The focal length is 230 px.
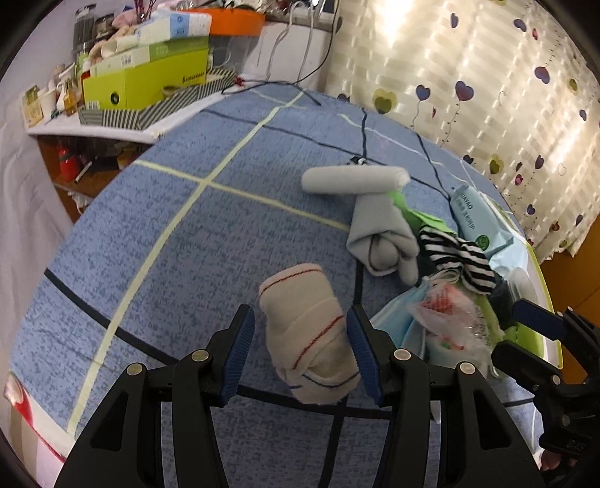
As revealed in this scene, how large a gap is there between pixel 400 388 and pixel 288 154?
0.897 feet

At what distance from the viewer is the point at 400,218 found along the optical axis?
0.186 m

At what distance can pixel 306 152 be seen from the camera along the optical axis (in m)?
0.285

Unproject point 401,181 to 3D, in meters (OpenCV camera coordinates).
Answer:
(0.091, -0.061, 0.182)

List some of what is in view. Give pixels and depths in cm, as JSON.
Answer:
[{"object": "beige sock roll", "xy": [313, 330], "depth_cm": 11.1}]

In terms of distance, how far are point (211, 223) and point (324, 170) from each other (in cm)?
11.7

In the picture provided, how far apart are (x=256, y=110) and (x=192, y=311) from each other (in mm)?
344

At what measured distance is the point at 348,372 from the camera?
0.338 ft

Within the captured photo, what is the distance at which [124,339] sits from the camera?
0.375 ft

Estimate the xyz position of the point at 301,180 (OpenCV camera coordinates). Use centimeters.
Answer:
(0.3, -7.3, 22.9)

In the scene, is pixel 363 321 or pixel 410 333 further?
pixel 410 333

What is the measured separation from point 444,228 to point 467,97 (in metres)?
0.629

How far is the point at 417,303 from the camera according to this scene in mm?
141

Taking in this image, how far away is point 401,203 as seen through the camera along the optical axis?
0.200m

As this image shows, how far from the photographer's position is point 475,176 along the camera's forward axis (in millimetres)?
491

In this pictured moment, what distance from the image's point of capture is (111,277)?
13.4 cm

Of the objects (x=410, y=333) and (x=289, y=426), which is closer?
(x=289, y=426)

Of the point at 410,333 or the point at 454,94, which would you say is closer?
the point at 410,333
